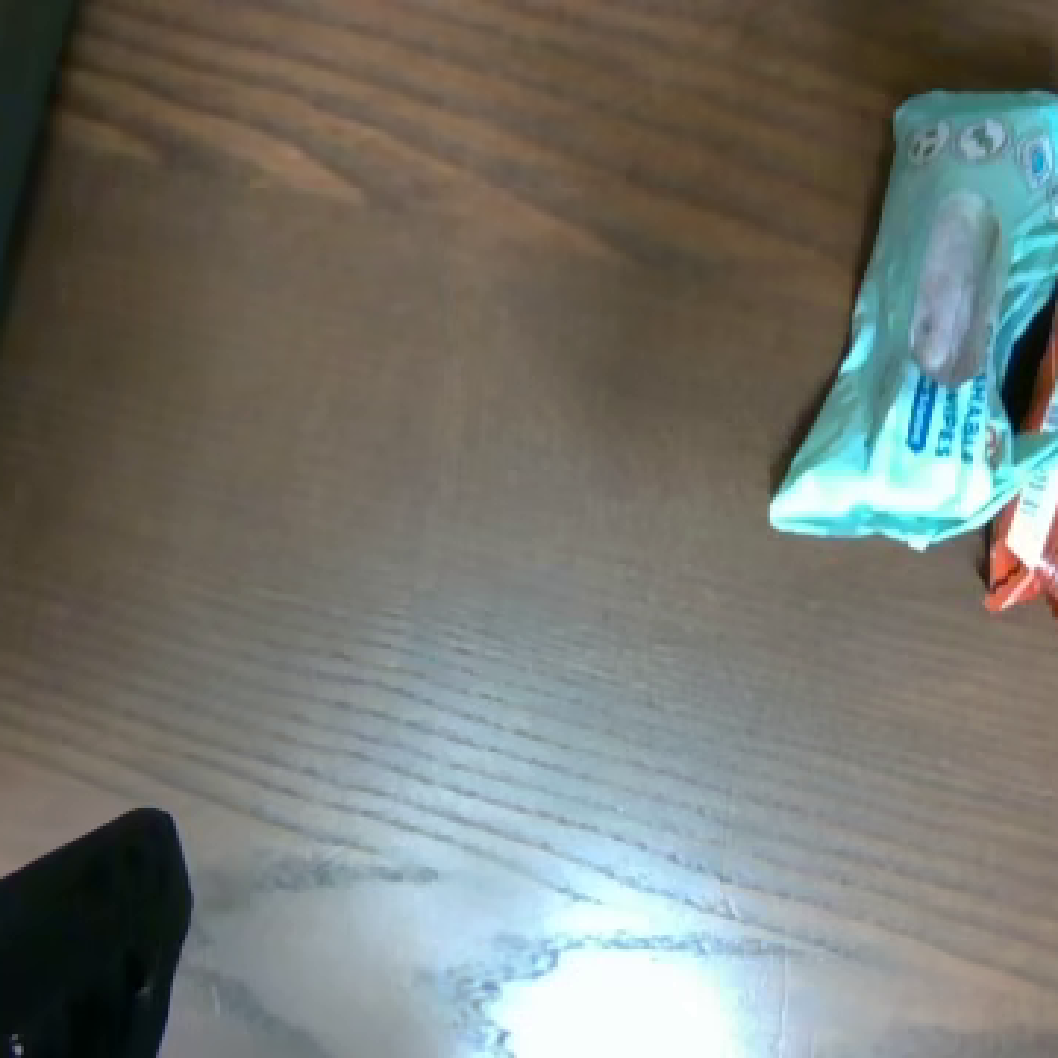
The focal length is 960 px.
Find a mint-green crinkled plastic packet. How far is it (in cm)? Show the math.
Position in the image: (1027, 174)
Edge pixels: (909, 542), (1051, 97)
Size in pixels = √((1051 − 909)² + (542 − 97)²) = 467 px
Physical size ≈ 11.0 cm
Depth = focal length × physical size / size in pixels = 960 × 11.0 / 467 = 22.6 cm
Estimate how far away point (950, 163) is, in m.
0.22
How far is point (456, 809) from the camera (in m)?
0.27
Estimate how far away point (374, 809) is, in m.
0.27
